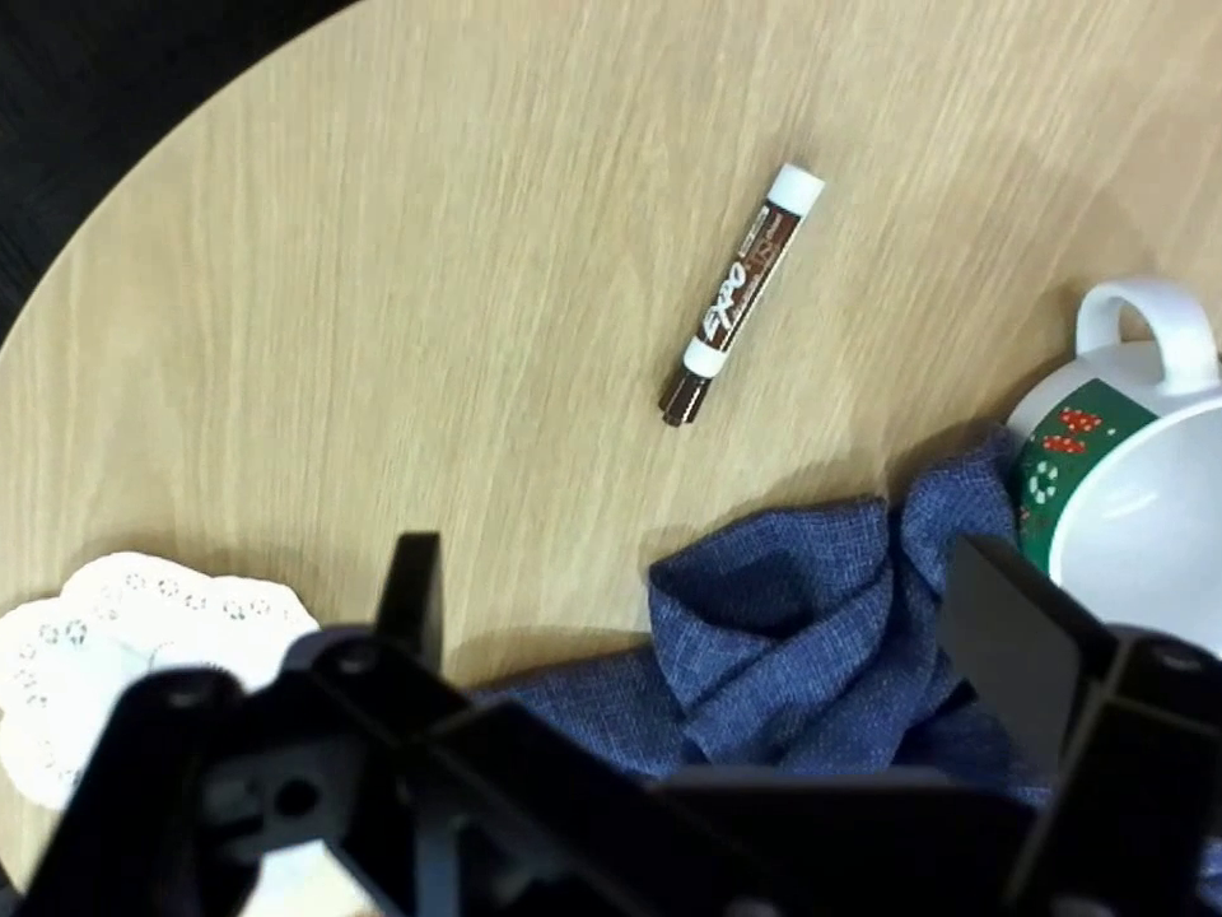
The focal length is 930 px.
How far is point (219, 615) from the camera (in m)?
0.478
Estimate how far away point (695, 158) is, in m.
0.379
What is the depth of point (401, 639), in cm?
12.4
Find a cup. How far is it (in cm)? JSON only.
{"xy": [1157, 496], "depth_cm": 42.6}
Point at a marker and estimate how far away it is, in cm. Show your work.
Location: (738, 292)
Endpoints: (665, 421), (805, 170)
Size in pixels = √((805 − 665)² + (421 − 170)²) = 287 px
Actual size ≈ 11.7 cm
Depth = focal length × actual size ÷ size in pixels = 930 × 11.7 ÷ 287 = 37.9 cm
